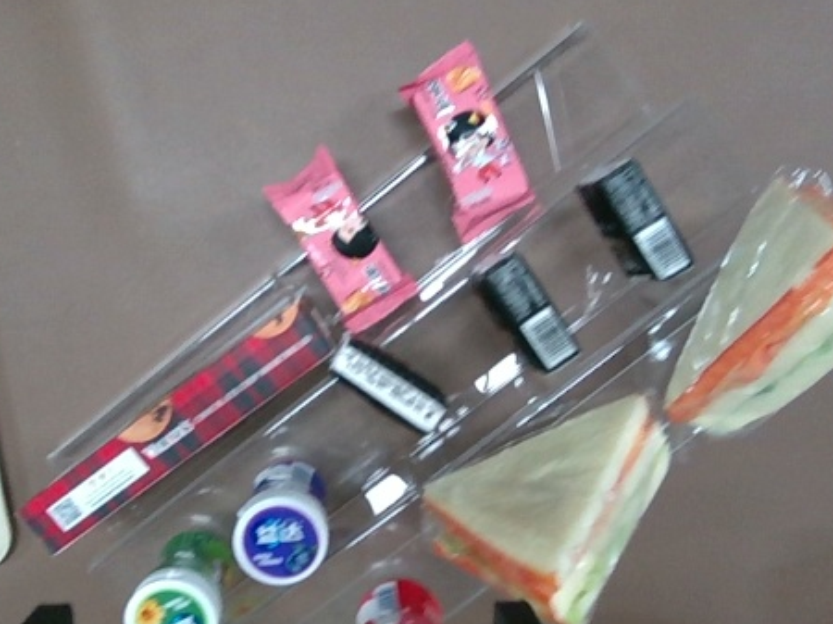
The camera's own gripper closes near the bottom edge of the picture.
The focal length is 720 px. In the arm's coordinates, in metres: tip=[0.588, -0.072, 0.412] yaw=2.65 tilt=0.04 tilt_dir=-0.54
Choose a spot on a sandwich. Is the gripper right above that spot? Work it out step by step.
Sandwich: pixel (809, 299)
Where the gripper would land: (344, 364)
Gap right in the image: about 0.226 m
Gap up in the image: about 0.055 m
Image right, in the arm's axes = (cos(yaw), sin(yaw)) = (cos(2.65), sin(2.65)) = (-0.882, 0.472)
Image up, in the arm's axes = (-sin(yaw), cos(yaw)) = (-0.472, -0.882)
Move = gap right * image right + gap up * image up = 0.226 * (-0.882, 0.472) + 0.055 * (-0.472, -0.882) = (-0.225, 0.058) m
Goal = tip + move = (0.588, -0.072) + (-0.225, 0.058) = (0.363, -0.014) m
Length of the move = sqrt((-0.225)^2 + 0.058^2) = 0.232 m
Lined up (within 0.02 m)? 0.232 >= 0.02, so no
